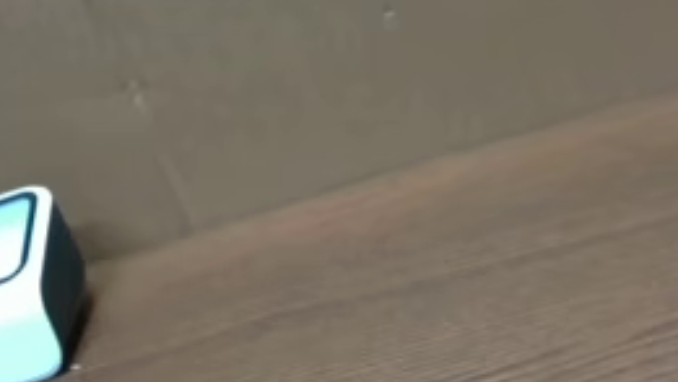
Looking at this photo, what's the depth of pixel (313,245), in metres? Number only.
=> 0.568
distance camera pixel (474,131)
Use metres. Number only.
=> 0.622
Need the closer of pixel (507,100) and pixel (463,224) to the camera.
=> pixel (463,224)
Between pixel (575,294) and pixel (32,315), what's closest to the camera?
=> pixel (575,294)
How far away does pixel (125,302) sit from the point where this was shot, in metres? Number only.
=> 0.581
